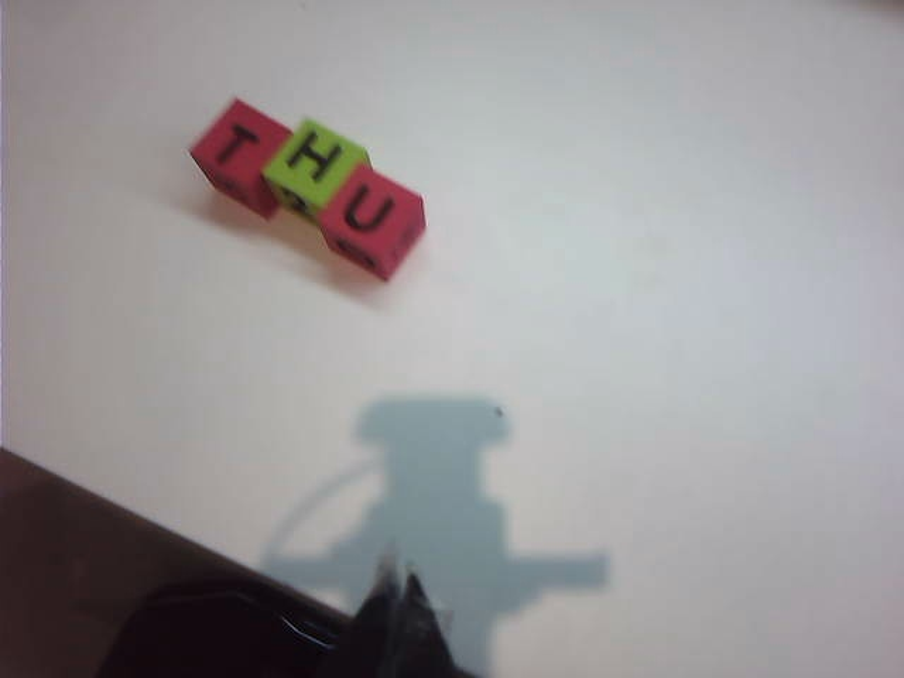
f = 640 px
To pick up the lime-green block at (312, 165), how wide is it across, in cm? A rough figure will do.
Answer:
6 centimetres
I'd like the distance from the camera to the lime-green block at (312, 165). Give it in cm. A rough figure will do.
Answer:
42 centimetres
